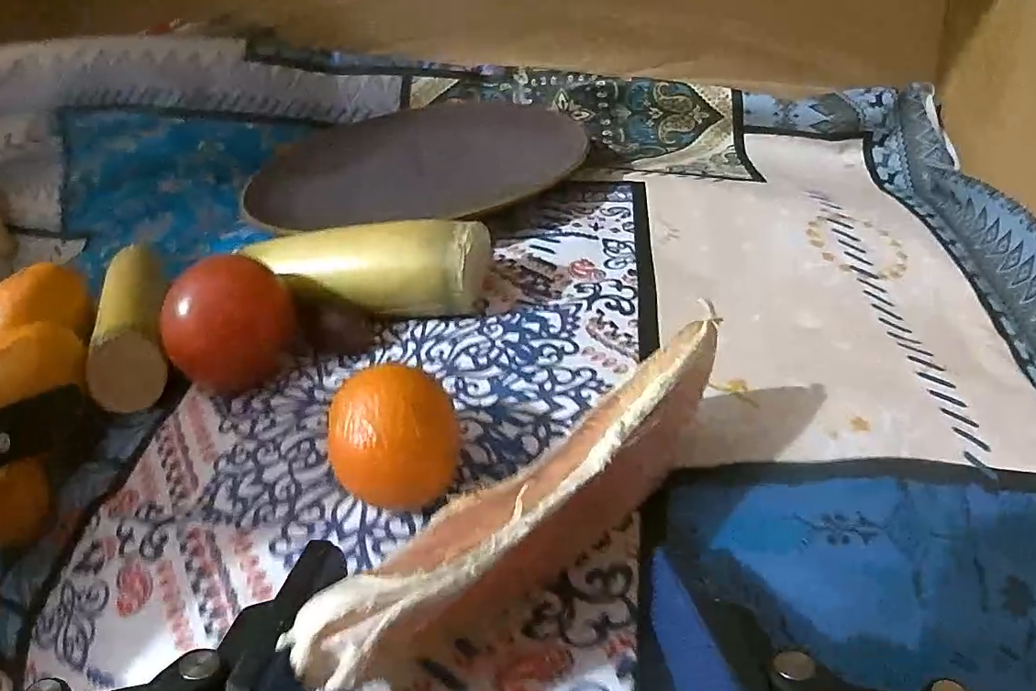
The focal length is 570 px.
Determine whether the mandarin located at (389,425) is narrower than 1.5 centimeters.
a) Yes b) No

b

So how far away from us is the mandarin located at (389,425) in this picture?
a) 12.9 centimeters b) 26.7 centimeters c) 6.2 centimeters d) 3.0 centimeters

a

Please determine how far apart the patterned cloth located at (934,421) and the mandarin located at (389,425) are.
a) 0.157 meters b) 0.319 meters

a

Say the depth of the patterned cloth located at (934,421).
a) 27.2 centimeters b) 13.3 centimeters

b

